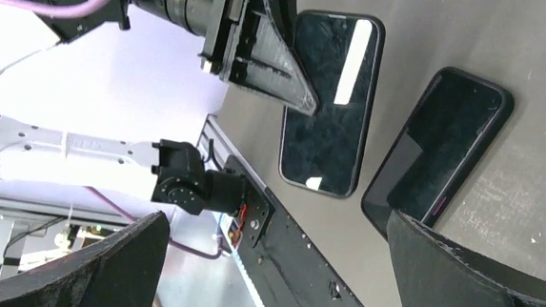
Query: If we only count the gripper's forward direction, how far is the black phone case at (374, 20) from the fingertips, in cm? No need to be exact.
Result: 18 cm.
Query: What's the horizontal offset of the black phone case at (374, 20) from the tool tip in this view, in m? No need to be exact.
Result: Right: 0.07 m.
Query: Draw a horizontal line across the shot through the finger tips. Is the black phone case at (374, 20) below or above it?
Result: Above.
